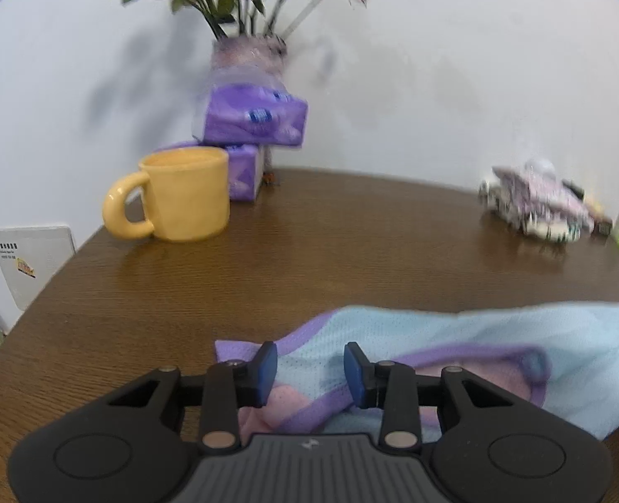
distance camera to pixel [445, 185]: 63 centimeters
pixel [295, 242] z-depth: 31 centimeters
real distance pixel [264, 317] to pixel [128, 359]: 10 centimeters
pixel [264, 317] distance to camera: 21 centimeters
